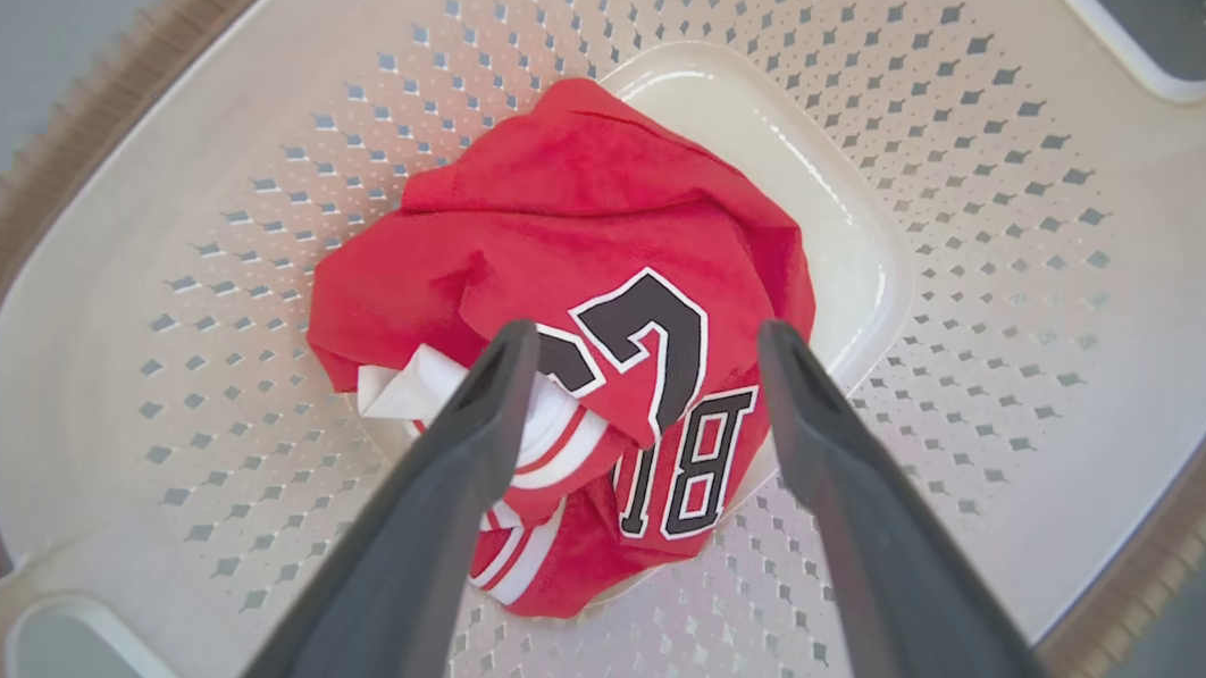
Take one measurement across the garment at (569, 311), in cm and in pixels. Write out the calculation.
Real size ≈ 16.9 cm
Edge pixels: (461, 158), (716, 519)
Apparent size = √((716 − 461)² + (519 − 158)²) = 442 px
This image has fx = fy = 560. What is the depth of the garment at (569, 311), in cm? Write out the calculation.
Depth = focal length × real size / apparent size = 560 × 16.9 / 442 = 21.4 cm
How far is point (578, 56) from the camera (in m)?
0.215
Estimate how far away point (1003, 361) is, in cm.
18.3
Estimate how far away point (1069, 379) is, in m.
0.160
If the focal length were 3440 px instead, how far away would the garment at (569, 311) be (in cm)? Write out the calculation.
Depth = focal length × real size / apparent size = 3440 × 16.9 / 442 = 131.5 cm
